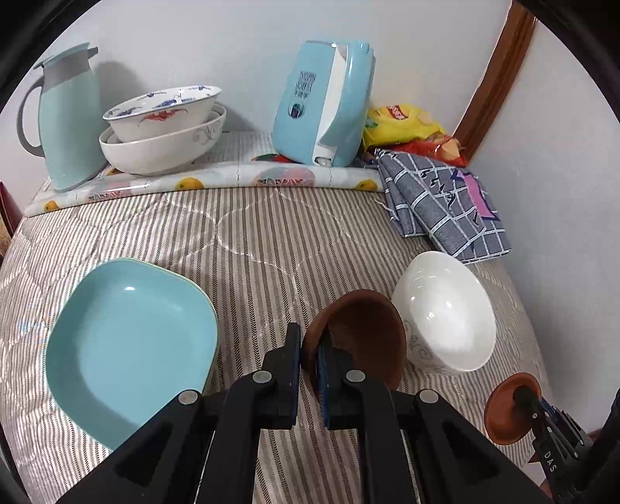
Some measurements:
1. Depth reading at point (125,279)?
(A) 87 millimetres (B) 581 millimetres (C) 308 millimetres (D) 164 millimetres
D
2. how far point (458,393) from point (397,356)
(A) 283 millimetres (B) 164 millimetres
B
3. Estimate the distance between the camera and point (298,470).
(A) 85 millimetres (B) 134 millimetres (C) 54 millimetres (D) 34 millimetres
B
